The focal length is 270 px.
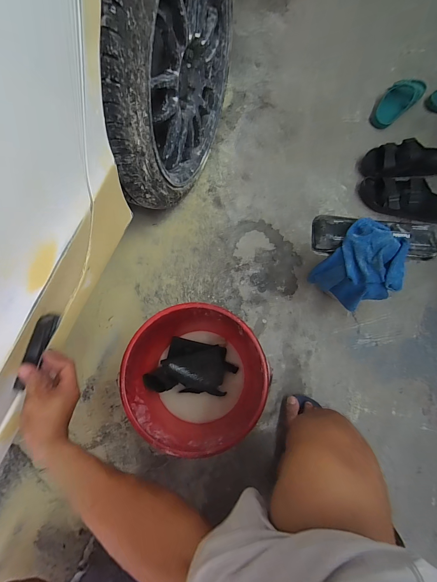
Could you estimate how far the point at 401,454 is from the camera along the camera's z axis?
0.669 metres

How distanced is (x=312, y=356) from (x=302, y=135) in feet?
2.772

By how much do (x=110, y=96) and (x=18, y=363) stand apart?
1.428ft

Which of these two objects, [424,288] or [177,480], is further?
[424,288]

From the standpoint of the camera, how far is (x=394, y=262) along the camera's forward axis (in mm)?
598

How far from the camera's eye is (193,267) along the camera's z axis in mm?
827

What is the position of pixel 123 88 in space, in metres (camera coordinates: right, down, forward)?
(-0.152, -0.325, 0.434)

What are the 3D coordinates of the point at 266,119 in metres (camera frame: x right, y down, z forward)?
(0.182, -0.647, 1.022)

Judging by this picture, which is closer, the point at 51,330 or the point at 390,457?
the point at 51,330

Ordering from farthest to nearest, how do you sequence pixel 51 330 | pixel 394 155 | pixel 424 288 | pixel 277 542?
pixel 394 155 > pixel 424 288 > pixel 51 330 > pixel 277 542

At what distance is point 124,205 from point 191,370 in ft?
1.281

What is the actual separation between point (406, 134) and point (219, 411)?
1.130 metres

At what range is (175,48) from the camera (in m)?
0.536

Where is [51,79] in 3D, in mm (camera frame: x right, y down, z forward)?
(-189, -239, 306)

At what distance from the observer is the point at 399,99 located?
1017 mm

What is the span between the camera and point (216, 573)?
27.3 centimetres

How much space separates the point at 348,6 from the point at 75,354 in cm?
185.4

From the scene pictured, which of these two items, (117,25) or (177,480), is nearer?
(117,25)

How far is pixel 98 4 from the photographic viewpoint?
31.2 cm

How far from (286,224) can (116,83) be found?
604 mm

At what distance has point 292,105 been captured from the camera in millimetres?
1057

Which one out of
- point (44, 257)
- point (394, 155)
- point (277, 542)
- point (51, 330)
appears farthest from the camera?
point (394, 155)

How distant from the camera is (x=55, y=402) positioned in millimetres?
397
